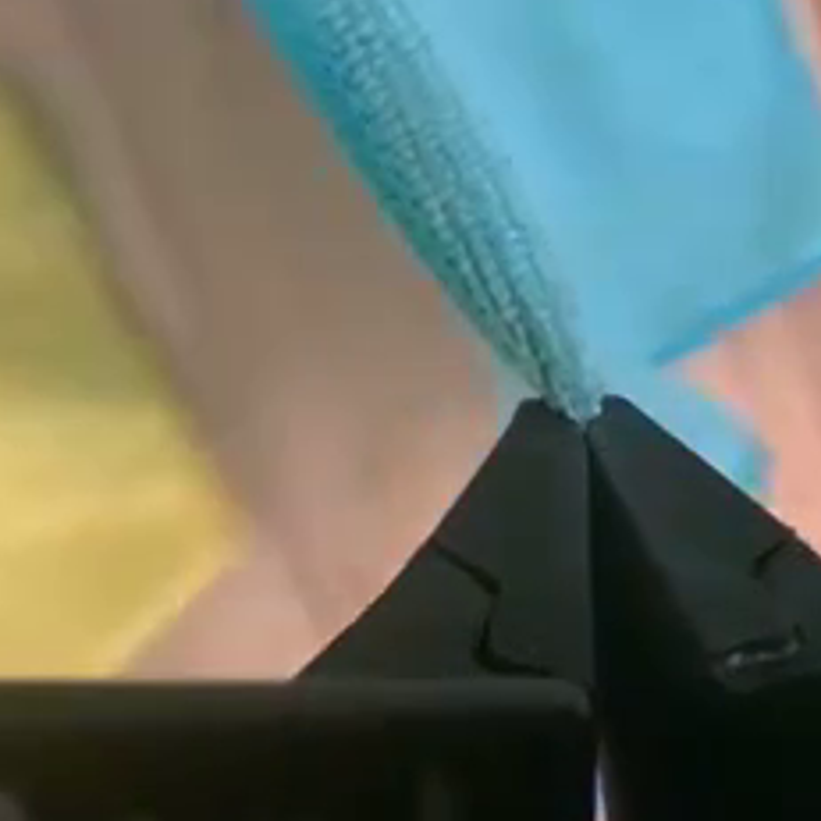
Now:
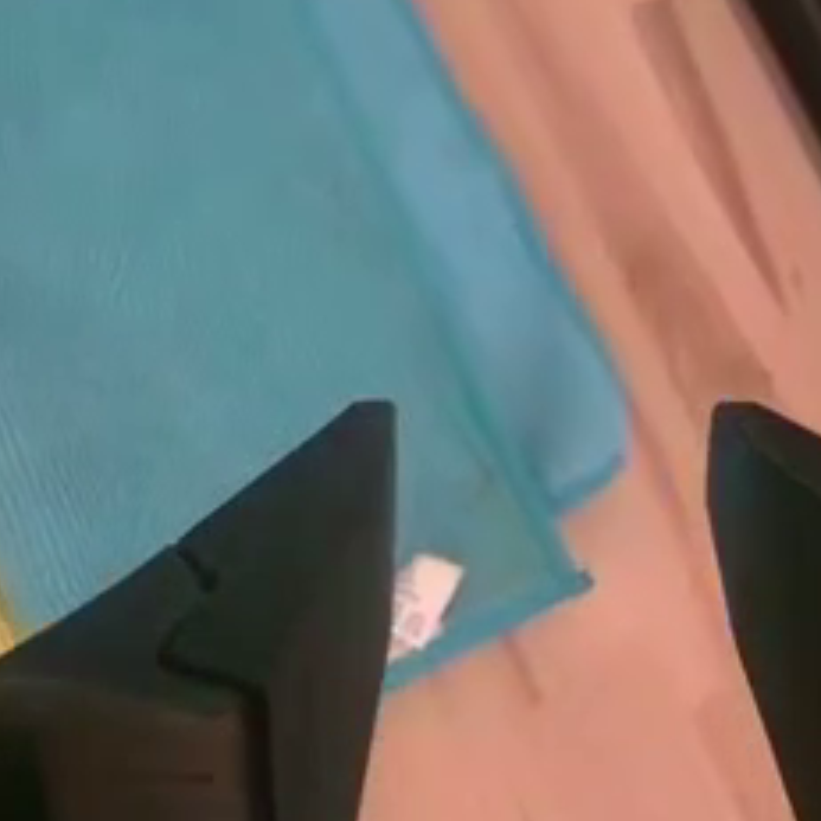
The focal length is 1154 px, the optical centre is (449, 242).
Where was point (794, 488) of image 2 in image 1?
on the gripper
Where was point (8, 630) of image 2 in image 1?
[76, 421]
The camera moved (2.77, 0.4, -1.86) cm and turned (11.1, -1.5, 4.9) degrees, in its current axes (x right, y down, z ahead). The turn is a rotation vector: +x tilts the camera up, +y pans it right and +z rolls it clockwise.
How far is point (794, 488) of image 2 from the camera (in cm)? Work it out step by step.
In image 1: it moves with the camera, so can't triangulate
Depth ≈ 8.5 cm
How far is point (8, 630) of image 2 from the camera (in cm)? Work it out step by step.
In image 1: (76, 421)
Lens distortion: small
With the camera's turn undone = (76, 421) rotated by (-11.1, 1.5, -4.9) degrees = (117, 690)
Disparity in x = 117 − 8 = 109 px
Pixels from centre = 117 − 449 = -332 px
Depth = (focal length × move right − pixels from centre × move ahead) / disparity = (1154 × 2.77 − (-332) × (-1.86)) / 109 = (3196.58 − 617.52) / 109 = 2579.06 / 109 = 23.7 cm
